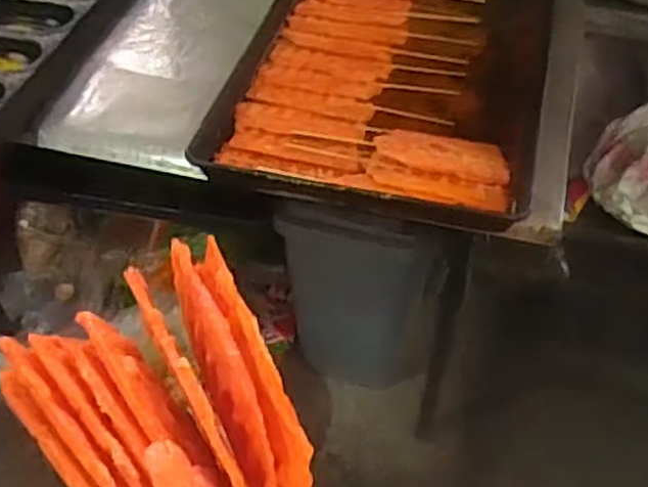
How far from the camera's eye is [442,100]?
98.3cm

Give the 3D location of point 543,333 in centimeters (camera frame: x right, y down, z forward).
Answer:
(51.6, 21.0, 173.6)

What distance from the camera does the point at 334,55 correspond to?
104.8 cm

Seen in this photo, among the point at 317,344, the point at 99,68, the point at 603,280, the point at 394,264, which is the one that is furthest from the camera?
the point at 603,280

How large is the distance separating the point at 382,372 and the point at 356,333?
0.097m

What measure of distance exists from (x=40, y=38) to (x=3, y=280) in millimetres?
810

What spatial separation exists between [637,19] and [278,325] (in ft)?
2.961

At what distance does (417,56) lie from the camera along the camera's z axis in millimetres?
1043

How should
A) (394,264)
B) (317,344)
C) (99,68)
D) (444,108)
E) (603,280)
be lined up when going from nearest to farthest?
(444,108)
(99,68)
(394,264)
(317,344)
(603,280)

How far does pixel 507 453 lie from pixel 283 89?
113.8 cm

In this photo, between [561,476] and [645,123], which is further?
[561,476]

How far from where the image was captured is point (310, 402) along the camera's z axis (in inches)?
59.59

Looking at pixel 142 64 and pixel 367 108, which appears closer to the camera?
pixel 367 108

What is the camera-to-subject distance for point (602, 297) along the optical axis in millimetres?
1680

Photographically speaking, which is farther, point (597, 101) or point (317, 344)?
point (597, 101)

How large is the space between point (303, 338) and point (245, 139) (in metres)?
0.641

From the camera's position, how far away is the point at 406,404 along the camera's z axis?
1439mm

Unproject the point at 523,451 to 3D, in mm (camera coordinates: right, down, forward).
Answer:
(475, 494, 1754)

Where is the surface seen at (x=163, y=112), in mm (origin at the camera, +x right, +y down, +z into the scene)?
(-220, -180, 1032)

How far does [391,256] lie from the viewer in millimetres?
1338

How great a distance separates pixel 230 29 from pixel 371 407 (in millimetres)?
757

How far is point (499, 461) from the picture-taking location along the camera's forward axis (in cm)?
174.8

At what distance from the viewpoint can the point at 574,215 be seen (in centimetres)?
160.5
